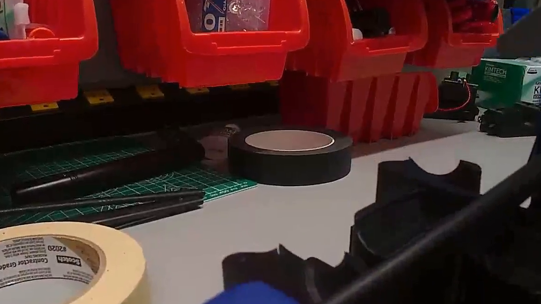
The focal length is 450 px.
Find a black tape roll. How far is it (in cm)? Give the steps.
Location: (287, 156)
Opposite edges: (228, 153), (350, 158)
Apparent span = √((350 - 228)² + (158 - 153)²) = 122 px
Actual span ≈ 10.2 cm
Depth = focal length · actual span / apparent span = 450 · 10.2 / 122 = 37.6 cm
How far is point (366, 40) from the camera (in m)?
0.35
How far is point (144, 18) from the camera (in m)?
0.32
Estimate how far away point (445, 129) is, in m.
0.55
